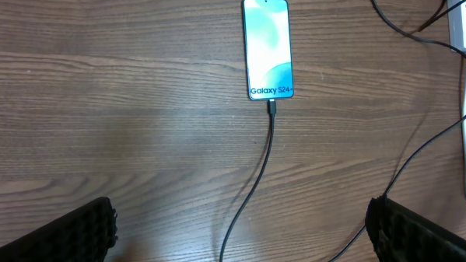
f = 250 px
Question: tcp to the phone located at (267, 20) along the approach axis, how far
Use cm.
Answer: In the pointing direction, the distance still to close between the jaws and the phone located at (267, 20) is 35.2 centimetres.

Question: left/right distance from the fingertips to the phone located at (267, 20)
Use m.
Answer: Seen from the wrist camera, the phone located at (267, 20) is offset from the fingertips by 0.049 metres to the right.

